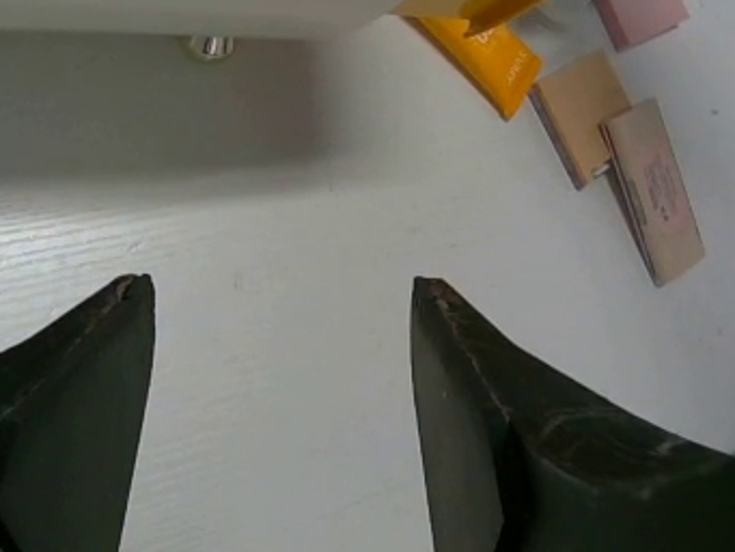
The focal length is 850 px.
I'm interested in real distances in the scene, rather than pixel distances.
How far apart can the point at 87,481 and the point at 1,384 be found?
0.02 metres

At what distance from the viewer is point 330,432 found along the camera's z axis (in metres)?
0.39

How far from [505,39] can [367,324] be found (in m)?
0.18

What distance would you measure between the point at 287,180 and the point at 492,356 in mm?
302

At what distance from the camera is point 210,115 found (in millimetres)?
381

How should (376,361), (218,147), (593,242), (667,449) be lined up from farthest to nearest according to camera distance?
1. (593,242)
2. (376,361)
3. (218,147)
4. (667,449)

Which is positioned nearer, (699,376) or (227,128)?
(227,128)

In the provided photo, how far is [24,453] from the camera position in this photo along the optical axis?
82 mm

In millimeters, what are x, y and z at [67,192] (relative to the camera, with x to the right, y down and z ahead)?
(-124, -34, 340)

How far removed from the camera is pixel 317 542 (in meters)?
0.38

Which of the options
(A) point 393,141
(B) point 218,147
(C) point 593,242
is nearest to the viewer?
(B) point 218,147

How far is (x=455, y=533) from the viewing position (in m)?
0.10

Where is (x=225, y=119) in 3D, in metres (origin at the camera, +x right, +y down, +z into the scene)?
(-0.066, -0.072, 0.385)

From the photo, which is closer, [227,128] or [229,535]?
[229,535]

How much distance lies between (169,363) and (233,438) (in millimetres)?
43

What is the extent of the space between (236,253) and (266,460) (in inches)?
3.57

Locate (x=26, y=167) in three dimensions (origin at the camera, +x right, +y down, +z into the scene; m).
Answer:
(-0.138, -0.044, 0.333)

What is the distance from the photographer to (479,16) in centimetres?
33.1

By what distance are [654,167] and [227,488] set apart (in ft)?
1.04

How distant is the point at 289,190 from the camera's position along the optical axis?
0.40 m

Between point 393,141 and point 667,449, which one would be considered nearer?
point 667,449

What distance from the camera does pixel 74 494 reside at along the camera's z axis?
0.10m

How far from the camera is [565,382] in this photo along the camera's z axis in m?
0.10
